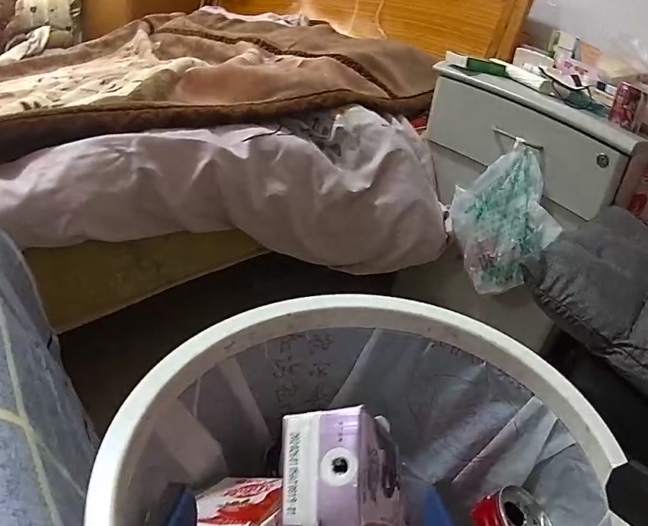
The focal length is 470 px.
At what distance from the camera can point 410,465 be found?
0.273 m

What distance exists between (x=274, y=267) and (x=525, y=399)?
0.686m

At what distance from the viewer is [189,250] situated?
68.9 centimetres

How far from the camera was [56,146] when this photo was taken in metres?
0.527

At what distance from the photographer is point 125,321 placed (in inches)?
28.20

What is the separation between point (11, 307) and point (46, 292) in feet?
0.958

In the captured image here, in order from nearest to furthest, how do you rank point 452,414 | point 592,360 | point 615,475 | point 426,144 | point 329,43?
1. point 615,475
2. point 452,414
3. point 592,360
4. point 426,144
5. point 329,43

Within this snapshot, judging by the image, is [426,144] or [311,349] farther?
[426,144]

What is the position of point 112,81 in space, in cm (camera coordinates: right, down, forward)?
(-48.7, -46.1, 98.7)

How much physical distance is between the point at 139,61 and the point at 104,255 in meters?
1.109

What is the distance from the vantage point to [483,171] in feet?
2.750

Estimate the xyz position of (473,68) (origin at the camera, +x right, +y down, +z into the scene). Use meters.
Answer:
(0.271, -0.372, 0.791)

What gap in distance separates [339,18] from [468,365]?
1494 millimetres

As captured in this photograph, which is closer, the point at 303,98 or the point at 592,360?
the point at 592,360

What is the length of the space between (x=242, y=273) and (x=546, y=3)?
1.073 metres

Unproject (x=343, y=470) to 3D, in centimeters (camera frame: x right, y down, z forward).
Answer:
(0.8, 8.2, 17.3)

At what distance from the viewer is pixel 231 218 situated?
2.278 feet

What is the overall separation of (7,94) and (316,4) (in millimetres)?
1041

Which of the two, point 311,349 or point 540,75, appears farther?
point 540,75

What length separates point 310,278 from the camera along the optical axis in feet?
3.164

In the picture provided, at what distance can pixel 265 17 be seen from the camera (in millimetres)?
1564

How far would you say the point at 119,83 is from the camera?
954 mm

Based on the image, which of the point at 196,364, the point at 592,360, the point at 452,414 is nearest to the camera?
the point at 196,364
